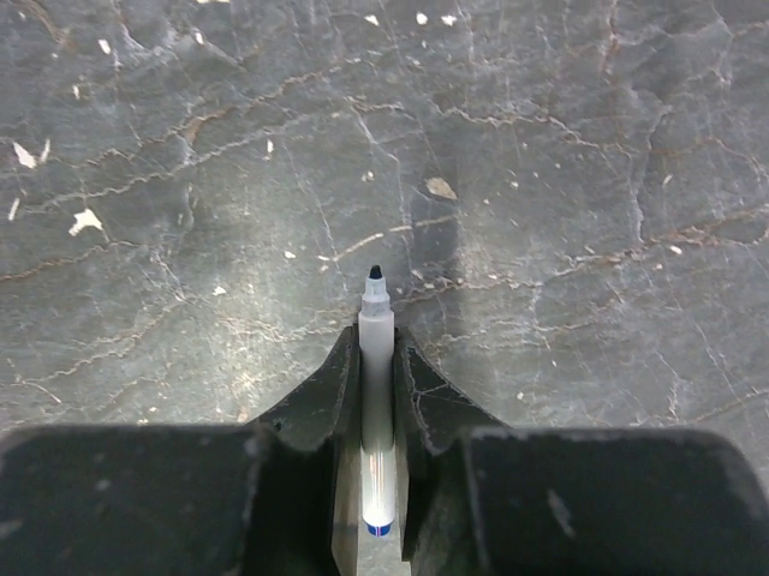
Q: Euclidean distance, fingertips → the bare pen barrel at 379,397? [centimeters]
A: 2.3 centimeters, roughly.
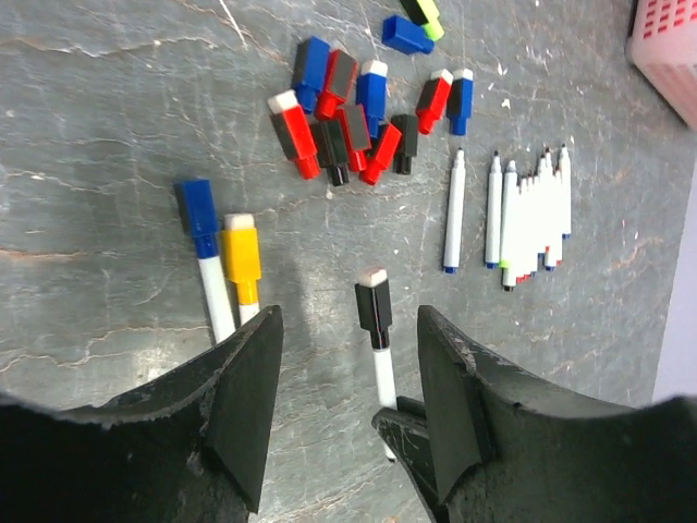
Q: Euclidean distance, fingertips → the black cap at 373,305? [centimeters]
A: 4.9 centimeters, roughly.
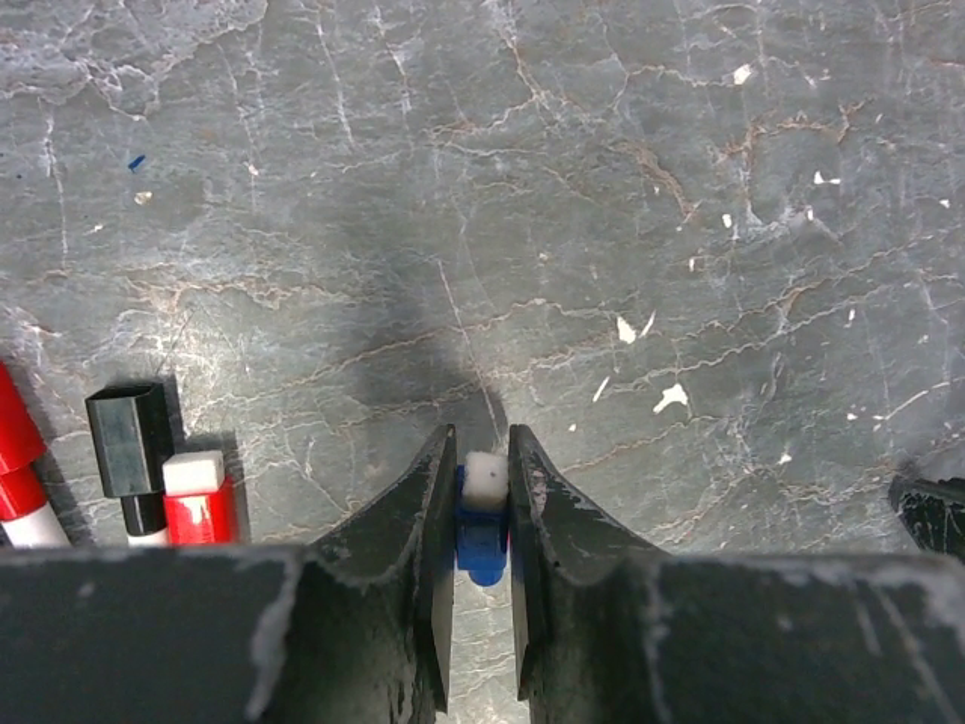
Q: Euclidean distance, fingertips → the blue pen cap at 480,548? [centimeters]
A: 2.7 centimeters, roughly.
